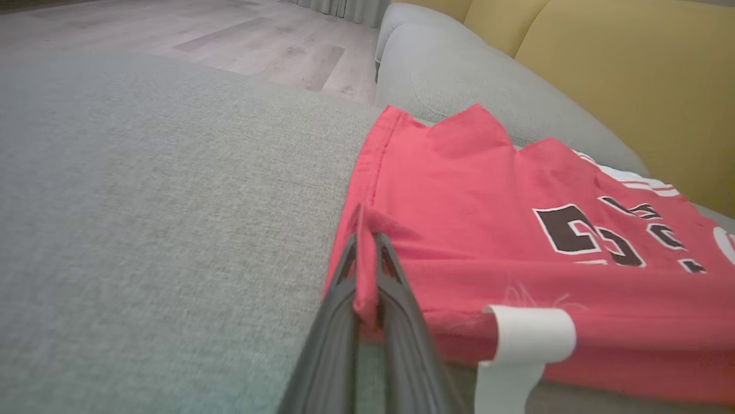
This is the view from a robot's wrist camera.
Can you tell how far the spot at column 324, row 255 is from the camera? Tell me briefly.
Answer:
Looks like 13.6 cm.
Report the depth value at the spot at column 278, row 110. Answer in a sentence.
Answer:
The depth is 24.2 cm.
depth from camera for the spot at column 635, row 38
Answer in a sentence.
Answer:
It's 72.1 cm away.
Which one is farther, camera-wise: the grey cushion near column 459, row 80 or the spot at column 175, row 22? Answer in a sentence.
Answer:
The farther one is the spot at column 175, row 22.
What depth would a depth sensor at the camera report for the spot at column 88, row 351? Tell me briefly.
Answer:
About 8.8 cm.
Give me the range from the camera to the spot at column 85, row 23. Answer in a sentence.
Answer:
The depth is 122.9 cm.
